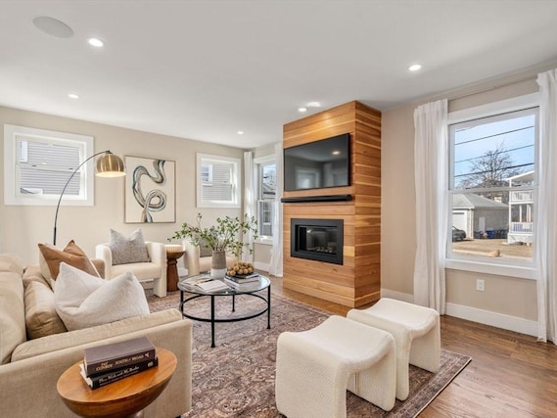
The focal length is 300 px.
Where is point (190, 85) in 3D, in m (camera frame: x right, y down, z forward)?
(-0.97, -1.35, 3.20)

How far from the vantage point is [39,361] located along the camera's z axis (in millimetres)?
1141

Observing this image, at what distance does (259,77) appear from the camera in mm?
3051

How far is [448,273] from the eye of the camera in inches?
139

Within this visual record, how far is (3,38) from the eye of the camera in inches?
88.6

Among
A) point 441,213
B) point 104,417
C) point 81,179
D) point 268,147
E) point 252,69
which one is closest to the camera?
point 104,417

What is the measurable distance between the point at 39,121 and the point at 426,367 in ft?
17.4

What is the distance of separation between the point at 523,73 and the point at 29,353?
4.31 meters

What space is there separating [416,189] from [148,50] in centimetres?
320

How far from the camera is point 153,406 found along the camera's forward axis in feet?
4.80

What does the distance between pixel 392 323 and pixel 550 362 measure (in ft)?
5.07

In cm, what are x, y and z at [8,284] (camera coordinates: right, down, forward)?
(-152, 42, 160)

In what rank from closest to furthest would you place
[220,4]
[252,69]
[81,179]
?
[220,4] → [252,69] → [81,179]

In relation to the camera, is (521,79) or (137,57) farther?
(521,79)

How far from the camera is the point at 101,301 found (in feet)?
4.76

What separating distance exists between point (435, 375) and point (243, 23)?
2946 millimetres

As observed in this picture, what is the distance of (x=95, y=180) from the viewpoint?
4.42 m

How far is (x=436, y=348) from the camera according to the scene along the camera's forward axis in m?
2.26

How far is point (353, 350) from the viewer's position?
67.3 inches

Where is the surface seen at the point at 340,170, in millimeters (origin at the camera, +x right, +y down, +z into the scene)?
(785, -490, 3835)

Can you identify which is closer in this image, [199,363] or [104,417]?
[104,417]

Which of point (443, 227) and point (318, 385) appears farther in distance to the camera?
point (443, 227)

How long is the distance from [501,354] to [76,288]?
10.6ft
